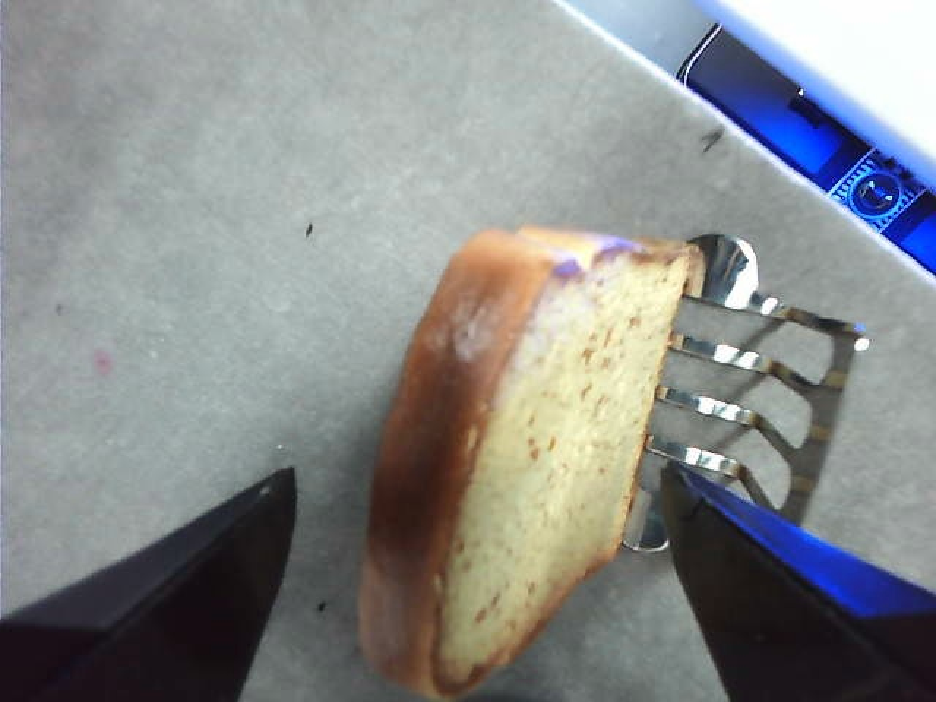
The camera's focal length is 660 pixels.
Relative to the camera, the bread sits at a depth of thirteen centimetres.
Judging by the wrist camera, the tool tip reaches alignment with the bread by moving up.
